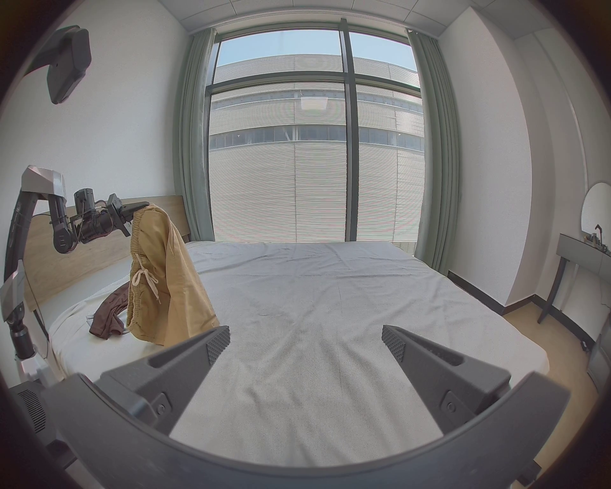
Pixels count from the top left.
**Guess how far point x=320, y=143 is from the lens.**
1.40m

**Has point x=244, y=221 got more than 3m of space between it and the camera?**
No

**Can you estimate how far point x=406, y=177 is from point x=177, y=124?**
2.32m

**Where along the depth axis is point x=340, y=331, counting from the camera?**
0.45m

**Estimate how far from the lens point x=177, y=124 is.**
1.14m

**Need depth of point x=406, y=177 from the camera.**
1.36m

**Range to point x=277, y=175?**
1.47m

